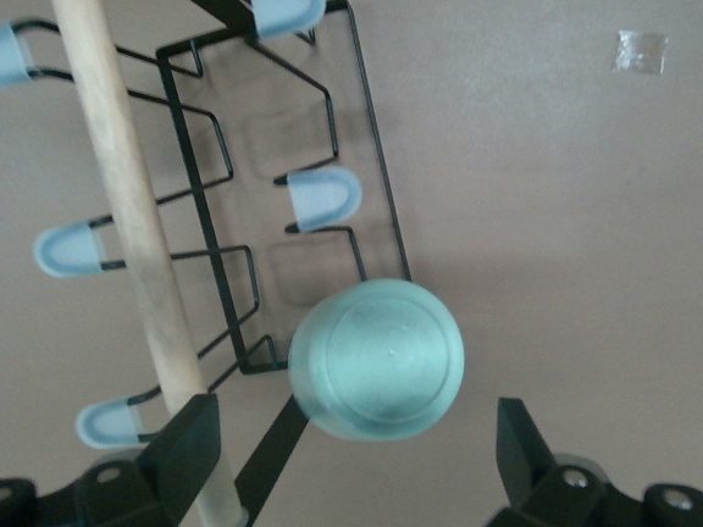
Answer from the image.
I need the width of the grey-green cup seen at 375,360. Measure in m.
0.082
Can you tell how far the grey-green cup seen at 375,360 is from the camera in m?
0.204
